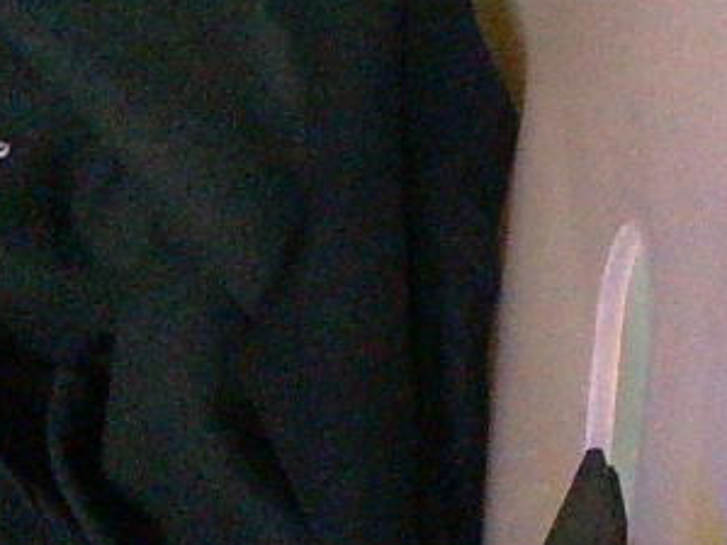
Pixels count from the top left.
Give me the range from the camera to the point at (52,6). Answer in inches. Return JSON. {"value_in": 7.9}
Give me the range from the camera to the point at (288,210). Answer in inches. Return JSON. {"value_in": 7.2}
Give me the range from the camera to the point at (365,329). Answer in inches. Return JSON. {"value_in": 7.0}
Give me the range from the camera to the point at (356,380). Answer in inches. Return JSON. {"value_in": 7.0}
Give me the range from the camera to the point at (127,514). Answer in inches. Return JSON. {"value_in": 7.9}
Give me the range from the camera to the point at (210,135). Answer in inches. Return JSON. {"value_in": 7.4}
